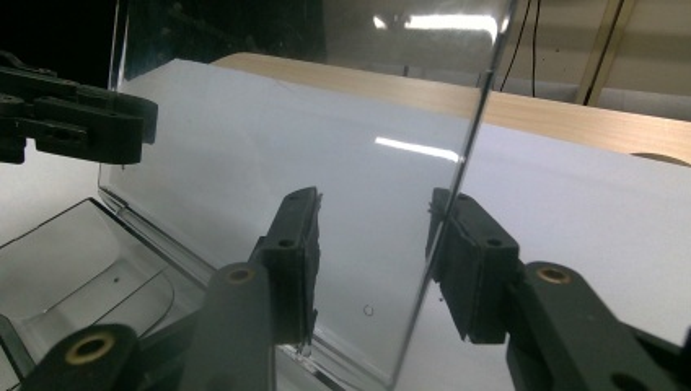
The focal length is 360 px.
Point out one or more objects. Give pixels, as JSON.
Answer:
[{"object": "lid", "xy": [269, 139]}]

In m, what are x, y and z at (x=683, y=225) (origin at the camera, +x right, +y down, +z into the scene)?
(0.174, 0.016, 0.181)

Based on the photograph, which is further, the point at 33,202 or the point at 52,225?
the point at 33,202

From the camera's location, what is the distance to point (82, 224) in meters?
0.183

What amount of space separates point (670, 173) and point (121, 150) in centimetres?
30.3

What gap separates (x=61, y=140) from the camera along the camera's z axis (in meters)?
0.152

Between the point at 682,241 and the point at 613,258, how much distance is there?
0.117ft

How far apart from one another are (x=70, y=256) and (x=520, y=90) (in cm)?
145.2

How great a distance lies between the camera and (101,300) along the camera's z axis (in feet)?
0.615

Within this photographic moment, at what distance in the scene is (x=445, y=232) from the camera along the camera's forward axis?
0.083 m

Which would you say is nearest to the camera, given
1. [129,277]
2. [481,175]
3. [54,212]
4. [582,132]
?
[129,277]

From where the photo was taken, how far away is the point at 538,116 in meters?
0.320

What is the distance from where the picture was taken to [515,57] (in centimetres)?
125.4

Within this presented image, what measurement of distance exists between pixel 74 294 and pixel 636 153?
1.253 ft

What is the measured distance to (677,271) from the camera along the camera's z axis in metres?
0.162

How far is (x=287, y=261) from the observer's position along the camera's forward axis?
0.068 metres

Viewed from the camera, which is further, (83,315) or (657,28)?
(657,28)

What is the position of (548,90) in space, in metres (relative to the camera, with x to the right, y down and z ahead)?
(0.735, -0.377, 1.272)
